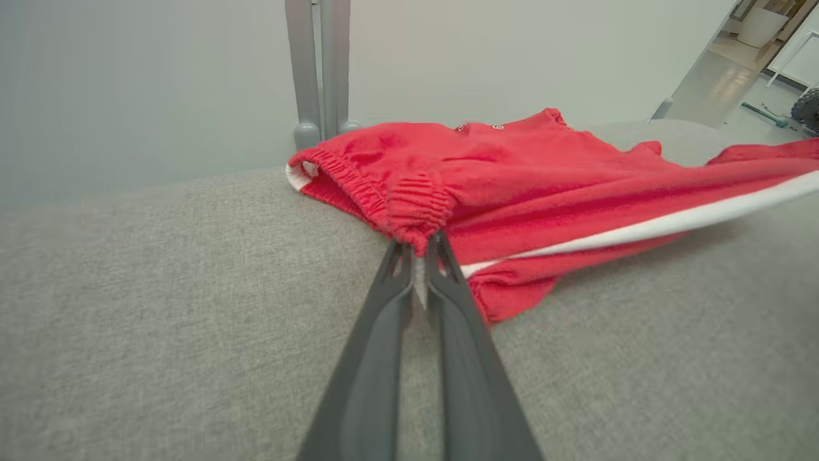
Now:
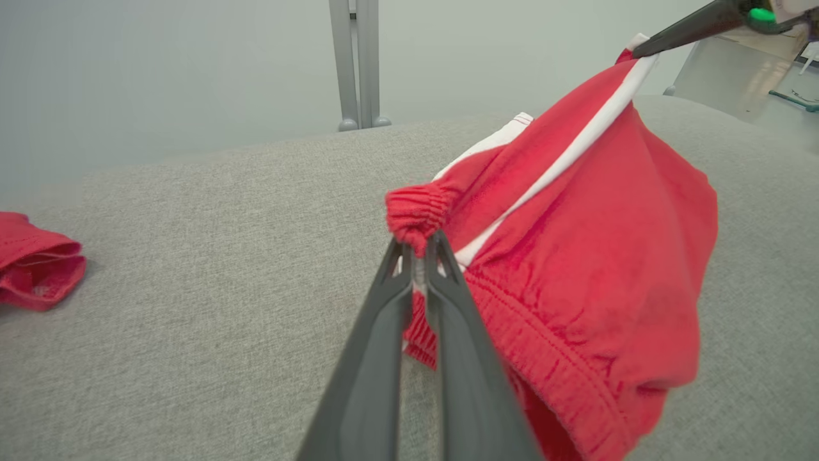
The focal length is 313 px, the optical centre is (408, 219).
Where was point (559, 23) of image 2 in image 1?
[571, 20]
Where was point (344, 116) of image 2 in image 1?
[301, 118]
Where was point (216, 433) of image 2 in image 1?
out of view
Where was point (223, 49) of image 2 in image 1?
[121, 21]
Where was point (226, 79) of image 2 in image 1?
[129, 63]
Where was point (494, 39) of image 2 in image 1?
[496, 33]
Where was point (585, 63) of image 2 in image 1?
[590, 68]
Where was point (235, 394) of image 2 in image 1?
out of view
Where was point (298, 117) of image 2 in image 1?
[238, 118]
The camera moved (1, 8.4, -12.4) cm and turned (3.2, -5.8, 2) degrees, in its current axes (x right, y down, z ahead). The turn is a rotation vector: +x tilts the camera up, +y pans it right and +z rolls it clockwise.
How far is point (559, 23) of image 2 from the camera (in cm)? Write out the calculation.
Match in image 1: (571, 20)
Lens distortion: small
Without the rotation = (571, 20) rotated by (-3.2, 5.8, -2) degrees = (600, 27)
Parallax in x = 600 − 559 = 41 px
Pixels from centre = 600 − 408 = 192 px
Depth = (focal length × move right − pixels from centre × move ahead) / parallax = (313 × 1 − 192 × (-12.4)) / 41 = (313 − (-2380.8)) / 41 = 2693.8 / 41 = 65.7 cm
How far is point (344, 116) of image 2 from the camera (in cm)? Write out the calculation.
Match in image 1: (301, 118)
Lens distortion: small
Without the rotation = (301, 118) rotated by (-3.2, 5.8, -2) degrees = (334, 143)
Parallax in y = 143 − 116 = 27 px
Pixels from centre = 143 − 219 = -76 px
Depth = (focal length × move down − pixels from centre × move ahead) / parallax = (313 × 8.4 − (-76) × (-12.4)) / 27 = (2629.2 − 942.4) / 27 = 1686.8 / 27 = 62.5 cm
